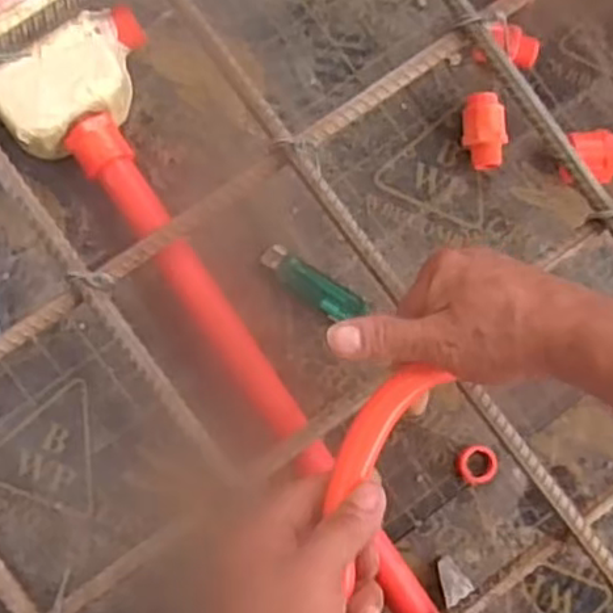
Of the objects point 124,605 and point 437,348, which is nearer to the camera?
point 437,348

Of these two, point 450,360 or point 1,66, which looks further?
point 1,66

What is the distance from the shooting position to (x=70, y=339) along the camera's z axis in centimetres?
56.3

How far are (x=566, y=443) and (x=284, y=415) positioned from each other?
0.664ft

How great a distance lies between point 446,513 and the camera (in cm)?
56.5

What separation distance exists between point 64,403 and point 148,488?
81mm

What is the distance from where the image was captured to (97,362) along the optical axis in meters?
0.564

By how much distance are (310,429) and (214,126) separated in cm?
22.1

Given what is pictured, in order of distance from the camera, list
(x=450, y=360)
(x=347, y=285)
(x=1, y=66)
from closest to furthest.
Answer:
(x=450, y=360) → (x=1, y=66) → (x=347, y=285)

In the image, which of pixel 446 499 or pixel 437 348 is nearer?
pixel 437 348

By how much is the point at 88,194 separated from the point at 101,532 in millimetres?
230

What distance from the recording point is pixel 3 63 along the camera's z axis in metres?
0.523

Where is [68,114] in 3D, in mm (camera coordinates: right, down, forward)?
(-150, -121, 529)

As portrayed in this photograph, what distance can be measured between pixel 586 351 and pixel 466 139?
0.232 m

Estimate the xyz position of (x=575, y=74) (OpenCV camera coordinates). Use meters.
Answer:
(0.193, -0.167, 0.591)

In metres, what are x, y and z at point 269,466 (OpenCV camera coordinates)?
(-0.022, 0.098, 0.502)

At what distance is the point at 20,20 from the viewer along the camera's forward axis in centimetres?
52.3

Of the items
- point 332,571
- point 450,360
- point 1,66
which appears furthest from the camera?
point 1,66

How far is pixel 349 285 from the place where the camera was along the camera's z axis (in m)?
0.576

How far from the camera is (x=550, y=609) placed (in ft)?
1.853

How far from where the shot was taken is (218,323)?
53.5 centimetres

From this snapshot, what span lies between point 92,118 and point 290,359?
0.203 metres

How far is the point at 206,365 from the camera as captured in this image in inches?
22.42
